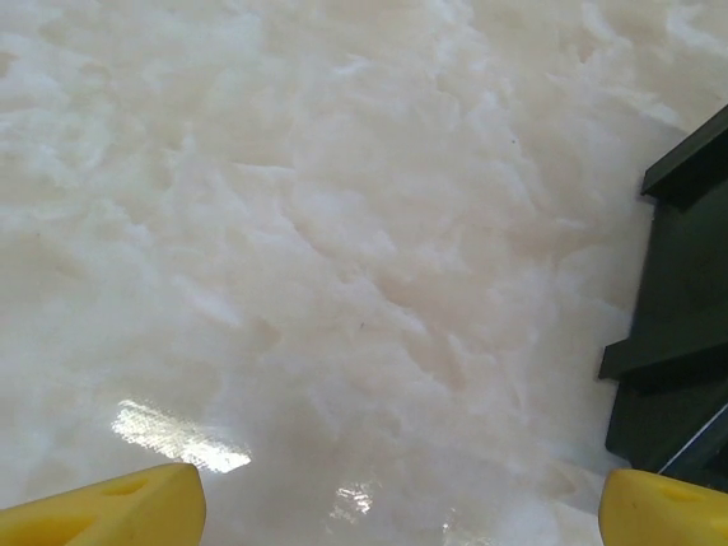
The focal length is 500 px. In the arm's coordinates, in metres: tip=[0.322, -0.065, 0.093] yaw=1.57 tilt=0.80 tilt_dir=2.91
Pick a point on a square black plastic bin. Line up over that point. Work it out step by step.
Square black plastic bin: pixel (714, 365)
Going straight down, the gripper lands at: (346, 484)
Error right in the image: about 0.099 m
Error up in the image: about 0.034 m
Image right, in the arm's axes = (cos(yaw), sin(yaw)) = (cos(1.57), sin(1.57)) = (0.001, 1.000)
Image up, in the arm's axes = (-sin(yaw), cos(yaw)) = (-1.000, 0.001)
Move = error right * image right + error up * image up = 0.099 * (0.001, 1.000) + 0.034 * (-1.000, 0.001) = (-0.034, 0.099) m
Goal = tip + move = (0.322, -0.065) + (-0.034, 0.099) = (0.288, 0.034) m
Length of the move = sqrt((-0.034)^2 + 0.099^2) = 0.105 m
Already lined up (within 0.02 m)? 0.105 >= 0.02, so no
